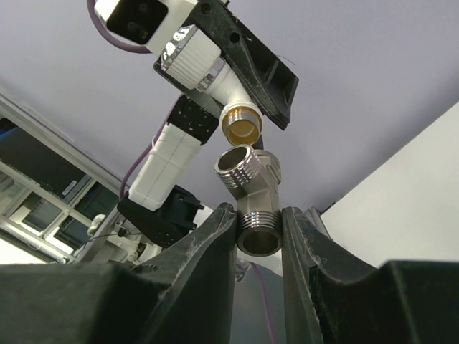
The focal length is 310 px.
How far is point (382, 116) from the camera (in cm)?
79.6
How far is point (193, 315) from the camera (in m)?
0.058
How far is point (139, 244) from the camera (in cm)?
149.8
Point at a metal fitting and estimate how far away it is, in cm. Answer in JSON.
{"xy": [248, 168], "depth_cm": 14.0}
